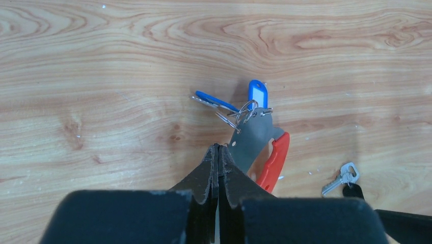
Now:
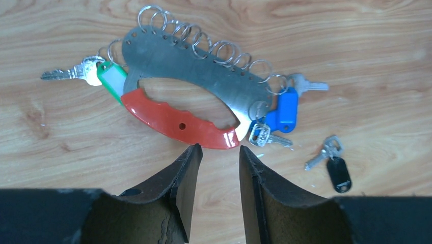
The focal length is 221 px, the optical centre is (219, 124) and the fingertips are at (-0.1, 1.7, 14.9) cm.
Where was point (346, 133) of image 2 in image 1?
[361, 160]
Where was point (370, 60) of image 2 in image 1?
[384, 92]
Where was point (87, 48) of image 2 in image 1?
[127, 67]
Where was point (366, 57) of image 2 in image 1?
[381, 89]
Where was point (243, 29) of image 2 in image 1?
[270, 58]
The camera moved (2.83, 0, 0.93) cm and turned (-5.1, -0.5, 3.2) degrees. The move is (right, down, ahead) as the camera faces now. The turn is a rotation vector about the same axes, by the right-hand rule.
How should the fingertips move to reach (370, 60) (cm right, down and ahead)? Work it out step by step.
In image 1: (384, 92)
Lens distortion: small
Without the rotation = (384, 92) rotated by (5.1, 0.5, -3.2) degrees = (388, 62)
Shift in x = 388 - 370 = 18 px
Pixels from centre = 388 - 219 = 169 px
Depth = (focal length × move right - pixels from centre × move ahead) / shift = (221 × 2.83 - 169 × 0.93) / 18 = (625.43 - 157.17) / 18 = 468.26 / 18 = 26.0 cm
Right of the camera ≈ 18.0 cm
Down from the camera ≈ -7.6 cm
Offset = (right, down, depth) - fingertips = (18.0, -7.6, 26.0) - (-0.1, 1.7, 14.9) = (18.1, -9.3, 11.1) cm
Is that point where the fingertips would close? no
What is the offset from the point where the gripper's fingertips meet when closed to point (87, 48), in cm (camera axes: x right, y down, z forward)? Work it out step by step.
In image 1: (127, 67)
Lens distortion: small
Without the rotation = (127, 67) rotated by (5.1, 0.5, -3.2) degrees = (123, 51)
Shift in x = 123 - 87 = 36 px
Pixels from centre = 123 - 219 = -96 px
Depth = (focal length × move right - pixels from centre × move ahead) / shift = (221 × 2.83 - (-96) × 0.93) / 36 = (625.43 - (-89.28)) / 36 = 714.71 / 36 = 19.9 cm
Right of the camera ≈ -12.1 cm
Down from the camera ≈ -6.9 cm
Offset = (right, down, depth) - fingertips = (-12.1, -6.9, 19.9) - (-0.1, 1.7, 14.9) = (-12.0, -8.6, 5.0) cm
Is that point where the fingertips would close? no
